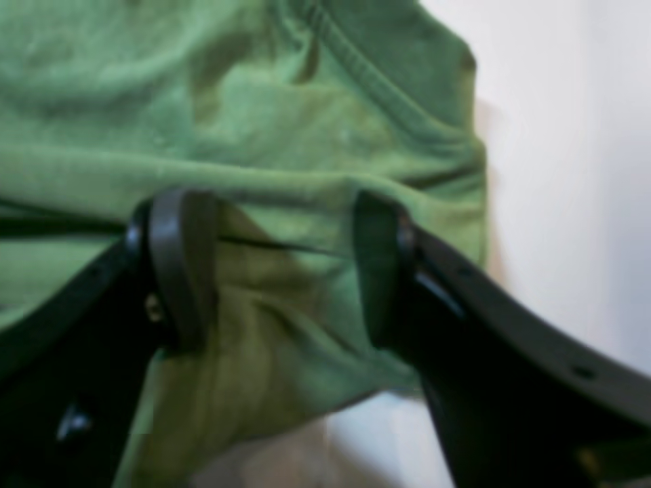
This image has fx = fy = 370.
[INFO] farther target (the point at column 70, row 308, the point at column 521, row 95): The point at column 521, row 95
[INFO] depth of the point at column 207, row 119: 0.106 m
[INFO] the point at column 626, row 237 depth beyond the point at column 62, row 323: 0.064 m
[INFO] Euclidean distance the point at column 70, row 308 to the point at column 317, row 197: 0.065 m
[INFO] the point at column 207, row 119 / the point at column 521, row 95 distance: 0.098 m
[INFO] direct distance the point at column 626, row 237–the point at column 62, row 323: 0.152 m
[INFO] the point at column 237, row 156 observed depth: 0.105 m
[INFO] sensor-to-point at column 317, row 197 distance: 0.104 m
